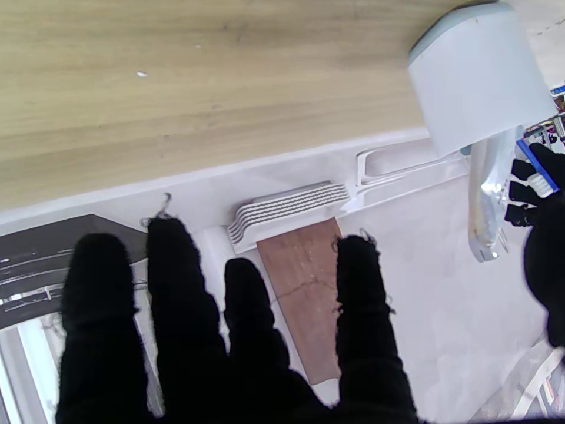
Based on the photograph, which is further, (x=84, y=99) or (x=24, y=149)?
(x=24, y=149)

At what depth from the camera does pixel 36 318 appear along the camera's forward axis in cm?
44.0

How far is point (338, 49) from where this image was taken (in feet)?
0.896

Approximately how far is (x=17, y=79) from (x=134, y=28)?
0.075 m

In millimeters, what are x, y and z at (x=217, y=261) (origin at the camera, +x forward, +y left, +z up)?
(531, 105, -80)

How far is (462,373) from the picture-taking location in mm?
679

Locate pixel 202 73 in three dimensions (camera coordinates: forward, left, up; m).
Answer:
(0.245, 0.059, 0.103)

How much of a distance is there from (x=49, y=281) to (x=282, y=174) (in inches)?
15.28

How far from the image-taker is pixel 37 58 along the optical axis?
0.181m

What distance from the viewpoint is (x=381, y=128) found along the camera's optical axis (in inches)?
25.53

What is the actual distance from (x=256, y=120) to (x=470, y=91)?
0.727ft

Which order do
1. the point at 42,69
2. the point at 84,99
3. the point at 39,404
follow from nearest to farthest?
the point at 42,69, the point at 84,99, the point at 39,404

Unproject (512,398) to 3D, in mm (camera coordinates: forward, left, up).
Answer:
(723, -552, -448)

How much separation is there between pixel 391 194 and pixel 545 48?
35.1 cm

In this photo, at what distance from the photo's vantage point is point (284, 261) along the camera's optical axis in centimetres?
57.9

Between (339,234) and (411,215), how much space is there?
20.5 centimetres

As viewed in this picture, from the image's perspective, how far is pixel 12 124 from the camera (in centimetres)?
23.1

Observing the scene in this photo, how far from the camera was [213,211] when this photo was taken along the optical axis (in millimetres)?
552

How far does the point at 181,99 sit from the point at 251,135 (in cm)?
16.2

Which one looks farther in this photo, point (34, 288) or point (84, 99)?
point (34, 288)

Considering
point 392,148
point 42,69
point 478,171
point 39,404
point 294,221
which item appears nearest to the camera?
point 42,69

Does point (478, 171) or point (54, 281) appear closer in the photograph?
point (478, 171)

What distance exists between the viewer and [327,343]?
56.8 centimetres
